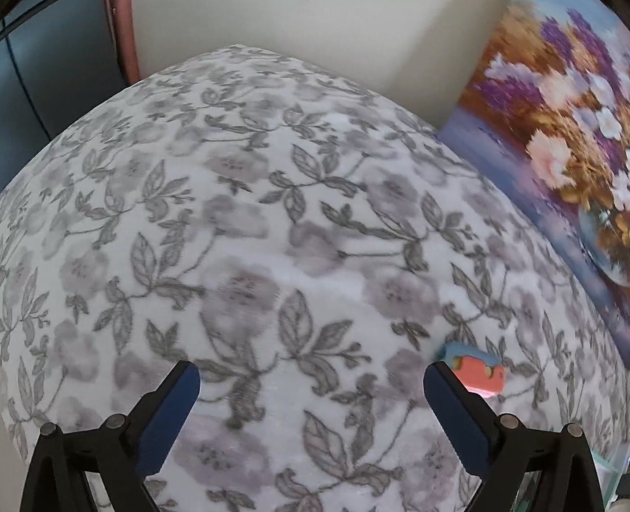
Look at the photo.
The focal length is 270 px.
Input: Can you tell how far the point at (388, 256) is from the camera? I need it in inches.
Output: 9.5 in
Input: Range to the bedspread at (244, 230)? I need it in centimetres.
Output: 23.5 cm
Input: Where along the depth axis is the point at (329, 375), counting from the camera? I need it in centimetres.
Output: 18.7 cm
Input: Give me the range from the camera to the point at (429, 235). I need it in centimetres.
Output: 26.1 cm
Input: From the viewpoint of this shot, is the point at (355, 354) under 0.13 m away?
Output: Nope
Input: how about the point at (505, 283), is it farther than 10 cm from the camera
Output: Yep
